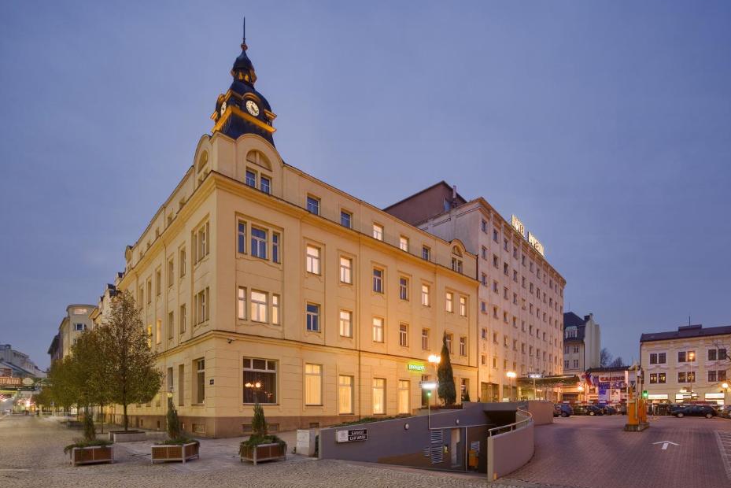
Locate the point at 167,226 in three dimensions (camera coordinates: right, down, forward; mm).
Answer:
(-14172, -1270, 37381)

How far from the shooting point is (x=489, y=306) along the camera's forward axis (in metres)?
52.9

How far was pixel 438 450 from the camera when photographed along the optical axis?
27.0 meters

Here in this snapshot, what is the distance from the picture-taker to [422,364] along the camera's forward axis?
4044 cm

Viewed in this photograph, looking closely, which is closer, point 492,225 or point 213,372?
point 213,372

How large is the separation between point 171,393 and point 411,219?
3193cm

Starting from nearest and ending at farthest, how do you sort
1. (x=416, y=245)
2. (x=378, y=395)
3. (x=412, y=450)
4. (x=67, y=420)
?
(x=412, y=450) → (x=378, y=395) → (x=416, y=245) → (x=67, y=420)

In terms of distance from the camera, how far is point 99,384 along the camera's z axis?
28375 millimetres

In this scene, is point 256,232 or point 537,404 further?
point 537,404

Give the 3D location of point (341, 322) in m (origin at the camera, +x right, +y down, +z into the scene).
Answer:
(-1.64, 5.30, 34.93)

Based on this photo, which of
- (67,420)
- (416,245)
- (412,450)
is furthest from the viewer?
(67,420)

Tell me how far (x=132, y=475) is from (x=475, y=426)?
23.8 m

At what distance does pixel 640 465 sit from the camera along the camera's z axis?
18.7 metres

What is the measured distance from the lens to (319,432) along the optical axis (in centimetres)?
1846

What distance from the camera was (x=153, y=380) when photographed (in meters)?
30.3

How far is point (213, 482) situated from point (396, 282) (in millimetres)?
27299

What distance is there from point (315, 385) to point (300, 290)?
591 cm

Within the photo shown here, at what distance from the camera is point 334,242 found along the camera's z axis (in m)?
35.2

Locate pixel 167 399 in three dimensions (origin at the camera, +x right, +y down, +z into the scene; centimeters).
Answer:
(-1342, 1053, 3528)

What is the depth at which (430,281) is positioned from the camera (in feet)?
145

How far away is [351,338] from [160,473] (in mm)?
20631

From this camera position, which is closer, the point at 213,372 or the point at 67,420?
the point at 213,372

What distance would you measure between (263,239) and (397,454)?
47.7 feet
